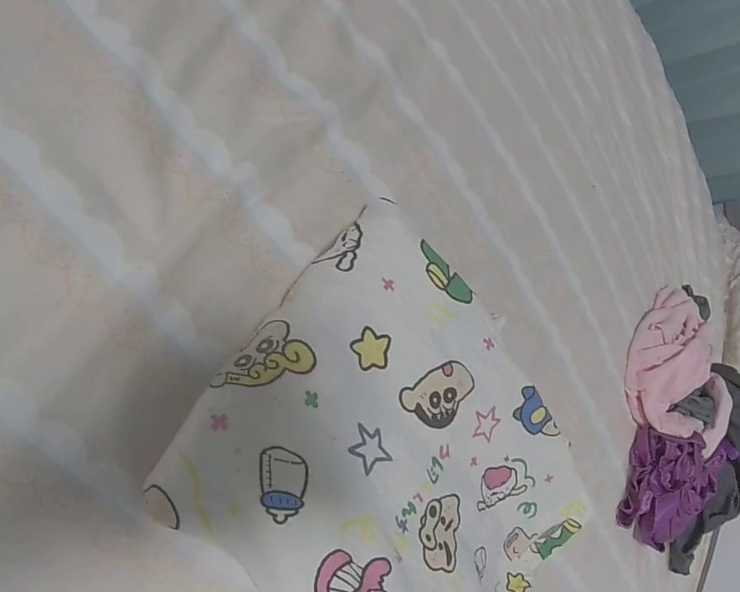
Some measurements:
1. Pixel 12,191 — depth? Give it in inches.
6.2
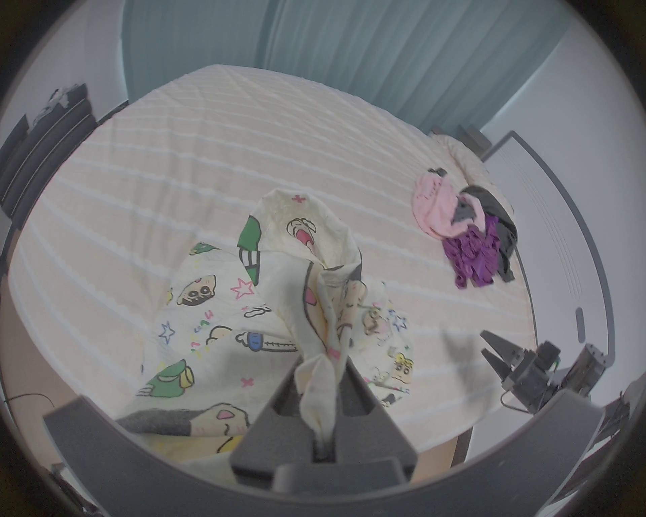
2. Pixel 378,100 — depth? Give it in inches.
37.8
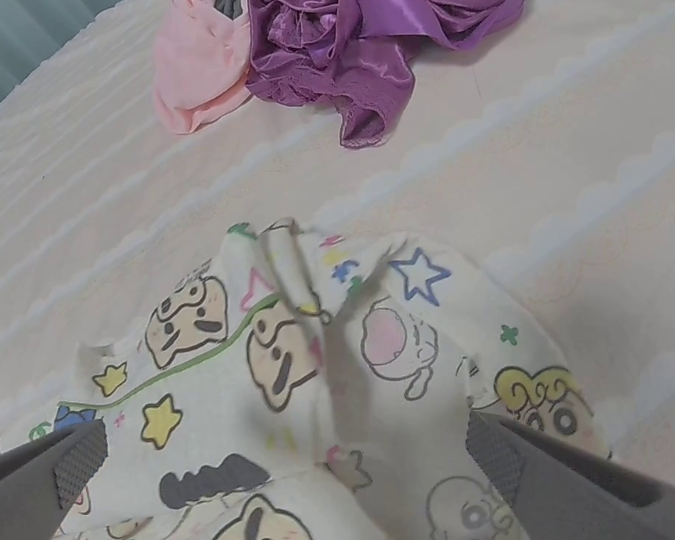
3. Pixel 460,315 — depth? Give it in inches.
6.5
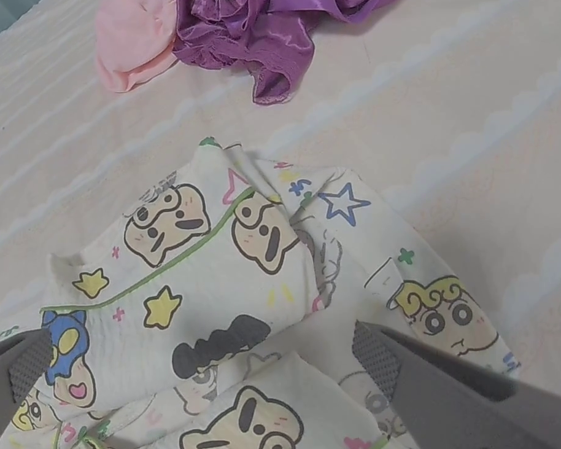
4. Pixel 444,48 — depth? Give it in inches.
8.2
